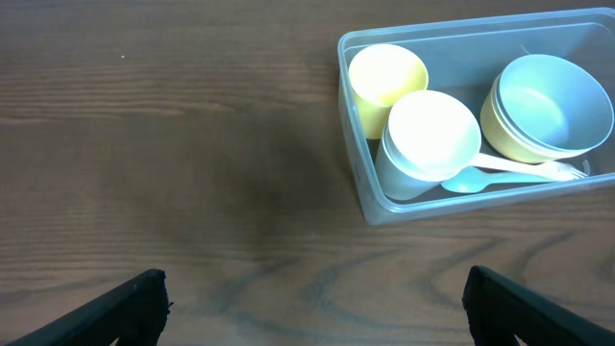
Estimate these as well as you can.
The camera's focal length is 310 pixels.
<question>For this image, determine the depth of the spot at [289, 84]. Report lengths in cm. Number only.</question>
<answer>40.0</answer>
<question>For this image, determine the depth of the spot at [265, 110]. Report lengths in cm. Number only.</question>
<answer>38.3</answer>
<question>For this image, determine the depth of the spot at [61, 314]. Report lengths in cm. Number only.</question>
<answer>28.9</answer>
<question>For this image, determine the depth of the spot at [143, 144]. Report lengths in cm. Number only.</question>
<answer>36.0</answer>
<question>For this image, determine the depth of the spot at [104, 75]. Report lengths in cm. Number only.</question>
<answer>39.5</answer>
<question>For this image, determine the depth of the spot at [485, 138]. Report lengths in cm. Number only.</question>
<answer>38.0</answer>
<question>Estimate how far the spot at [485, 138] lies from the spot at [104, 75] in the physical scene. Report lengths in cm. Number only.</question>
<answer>48.5</answer>
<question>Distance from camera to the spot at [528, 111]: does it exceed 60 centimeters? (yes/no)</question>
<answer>No</answer>
